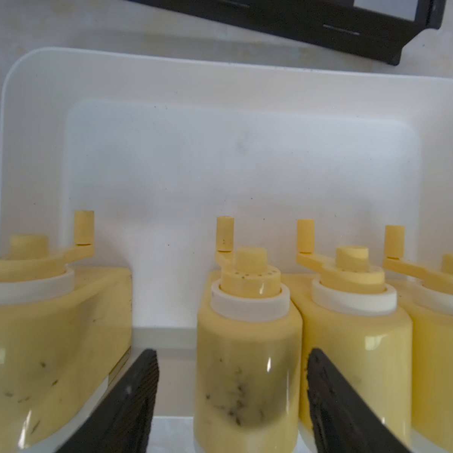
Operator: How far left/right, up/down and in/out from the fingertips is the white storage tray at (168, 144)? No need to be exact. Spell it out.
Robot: Forty-five millimetres to the left, then fifty-three millimetres up, then one hundred sixteen millimetres forward
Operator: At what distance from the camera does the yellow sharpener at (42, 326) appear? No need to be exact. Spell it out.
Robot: Ninety-nine millimetres
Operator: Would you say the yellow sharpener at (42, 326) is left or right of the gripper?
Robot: Left
